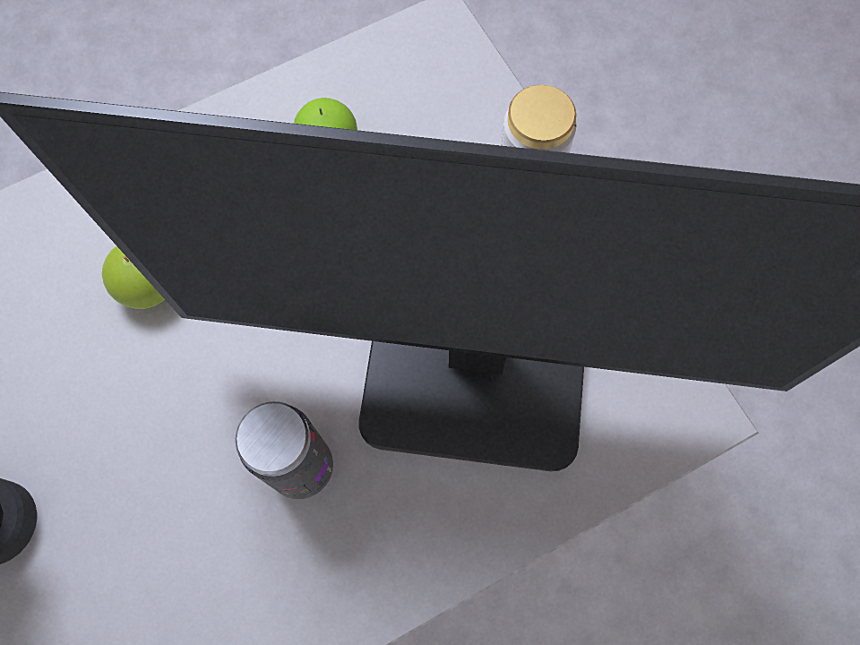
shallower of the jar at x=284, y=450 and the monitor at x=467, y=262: the monitor
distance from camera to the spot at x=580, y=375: 82.7 cm
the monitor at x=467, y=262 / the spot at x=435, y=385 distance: 29.6 cm
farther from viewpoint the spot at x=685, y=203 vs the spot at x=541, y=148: the spot at x=541, y=148
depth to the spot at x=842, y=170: 172.8 cm
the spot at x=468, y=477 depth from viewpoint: 80.4 cm
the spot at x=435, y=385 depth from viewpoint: 82.5 cm
